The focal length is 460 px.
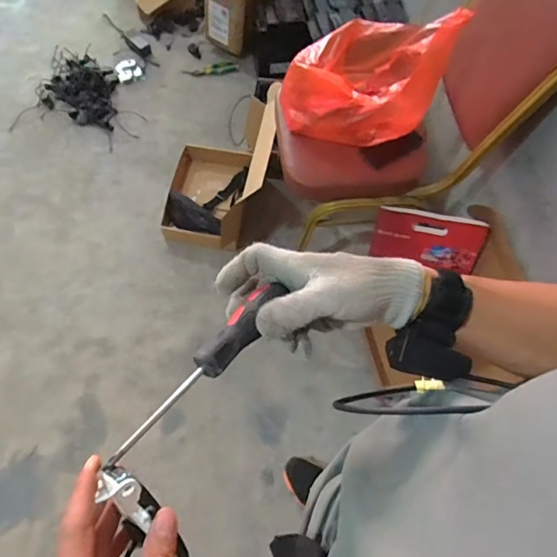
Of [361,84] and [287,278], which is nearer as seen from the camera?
[287,278]

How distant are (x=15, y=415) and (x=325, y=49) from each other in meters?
1.401

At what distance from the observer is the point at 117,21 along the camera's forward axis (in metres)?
2.067

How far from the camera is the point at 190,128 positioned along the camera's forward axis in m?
1.775

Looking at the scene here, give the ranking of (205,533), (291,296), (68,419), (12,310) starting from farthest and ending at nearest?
(12,310), (68,419), (205,533), (291,296)

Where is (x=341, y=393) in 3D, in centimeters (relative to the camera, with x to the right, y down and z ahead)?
(19.5, 35.5, 143.4)

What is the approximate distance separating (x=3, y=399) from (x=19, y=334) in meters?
0.205

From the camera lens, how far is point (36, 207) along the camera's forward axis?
1612 millimetres

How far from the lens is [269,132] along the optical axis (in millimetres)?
1390

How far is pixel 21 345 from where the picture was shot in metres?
1.443

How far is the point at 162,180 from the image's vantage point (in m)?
1.761

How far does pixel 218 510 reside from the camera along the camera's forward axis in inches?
48.93

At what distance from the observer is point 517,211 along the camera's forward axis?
45.02 inches

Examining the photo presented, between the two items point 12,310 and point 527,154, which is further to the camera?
point 12,310

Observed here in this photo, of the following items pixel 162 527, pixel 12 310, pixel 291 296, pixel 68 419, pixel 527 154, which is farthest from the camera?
pixel 12 310

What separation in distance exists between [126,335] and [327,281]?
48.89 inches

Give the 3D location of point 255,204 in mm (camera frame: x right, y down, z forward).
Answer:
(-76, -241, 1488)

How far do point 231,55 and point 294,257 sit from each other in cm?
187.7

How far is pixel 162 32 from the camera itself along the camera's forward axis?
202.3 centimetres

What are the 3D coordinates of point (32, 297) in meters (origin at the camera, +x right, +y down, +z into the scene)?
(-0.837, 0.064, 1.523)

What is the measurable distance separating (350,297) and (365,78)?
106.5cm

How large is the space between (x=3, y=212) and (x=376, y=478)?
5.593 ft

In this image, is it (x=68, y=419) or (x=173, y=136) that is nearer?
(x=68, y=419)
